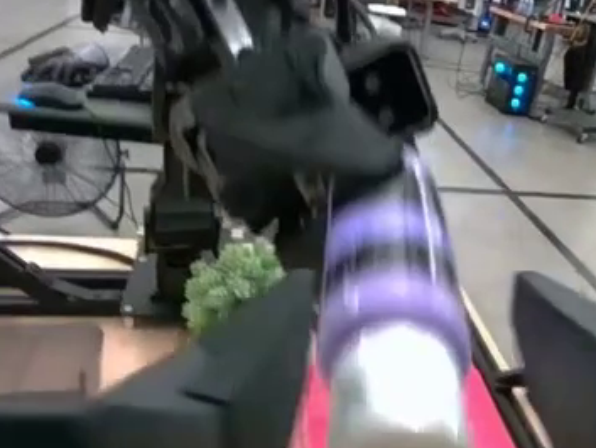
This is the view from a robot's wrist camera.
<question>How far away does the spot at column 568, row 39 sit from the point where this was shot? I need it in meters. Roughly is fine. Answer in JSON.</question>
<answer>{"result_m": 4.92}</answer>
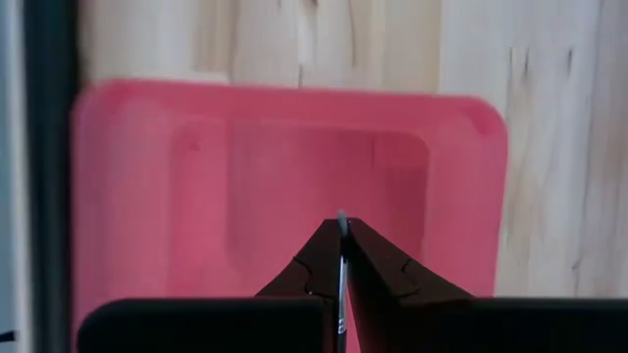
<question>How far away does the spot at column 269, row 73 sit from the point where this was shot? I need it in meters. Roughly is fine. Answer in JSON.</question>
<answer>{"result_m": 0.20}</answer>
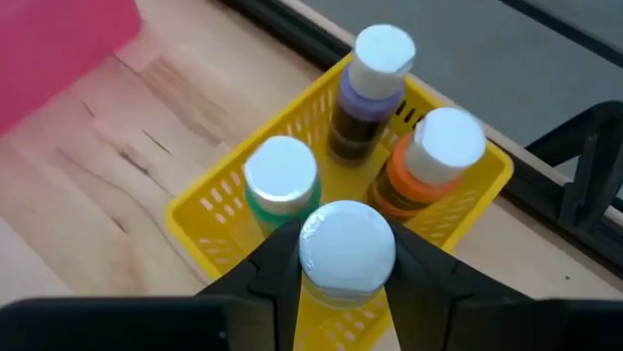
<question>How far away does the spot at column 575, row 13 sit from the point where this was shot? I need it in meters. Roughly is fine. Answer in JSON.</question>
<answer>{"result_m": 1.47}</answer>
